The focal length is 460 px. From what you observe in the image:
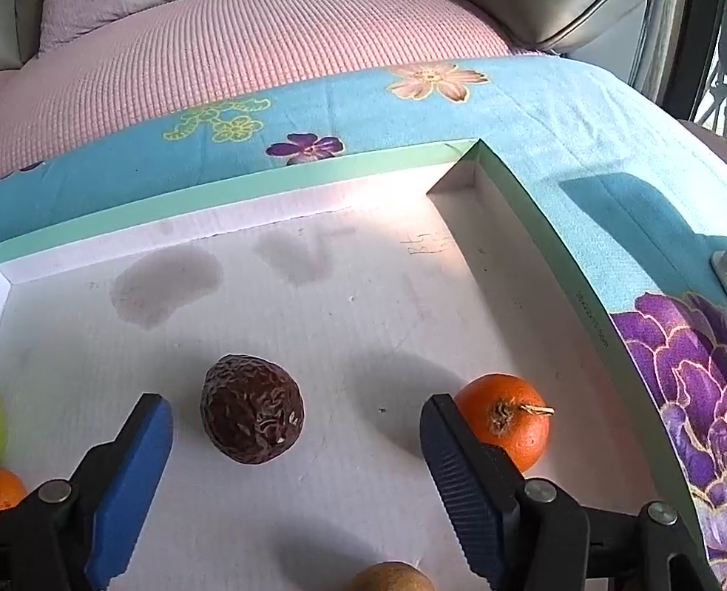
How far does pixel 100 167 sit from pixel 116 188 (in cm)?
4.0

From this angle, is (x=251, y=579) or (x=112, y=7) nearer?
(x=251, y=579)

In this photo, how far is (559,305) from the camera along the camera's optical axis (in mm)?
184

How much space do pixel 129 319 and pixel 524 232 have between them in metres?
0.19

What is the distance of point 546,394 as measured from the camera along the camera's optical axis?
167mm

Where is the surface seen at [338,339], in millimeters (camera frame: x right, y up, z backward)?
(-10, -18, -187)

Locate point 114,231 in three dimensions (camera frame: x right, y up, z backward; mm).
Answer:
(-130, 33, -210)

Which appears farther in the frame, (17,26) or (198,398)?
(17,26)

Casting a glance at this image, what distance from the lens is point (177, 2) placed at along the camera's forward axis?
1.740ft

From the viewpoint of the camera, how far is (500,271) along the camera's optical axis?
207mm

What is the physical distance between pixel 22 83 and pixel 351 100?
1.618ft

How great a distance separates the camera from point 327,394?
0.17 meters

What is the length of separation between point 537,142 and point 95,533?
300mm

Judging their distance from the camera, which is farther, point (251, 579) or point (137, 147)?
point (137, 147)

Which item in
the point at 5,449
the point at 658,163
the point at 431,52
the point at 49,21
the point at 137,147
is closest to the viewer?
the point at 5,449

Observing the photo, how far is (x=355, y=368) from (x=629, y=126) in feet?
0.92

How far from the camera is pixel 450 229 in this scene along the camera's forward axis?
22.5cm

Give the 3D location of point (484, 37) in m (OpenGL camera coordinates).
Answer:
(0.141, 0.275, -0.423)

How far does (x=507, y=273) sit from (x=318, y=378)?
0.10 metres

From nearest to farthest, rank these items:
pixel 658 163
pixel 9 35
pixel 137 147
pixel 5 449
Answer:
pixel 5 449
pixel 658 163
pixel 137 147
pixel 9 35

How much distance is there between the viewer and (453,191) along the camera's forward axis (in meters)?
0.24

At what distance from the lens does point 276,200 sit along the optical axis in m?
0.23

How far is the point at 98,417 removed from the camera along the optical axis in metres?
0.16
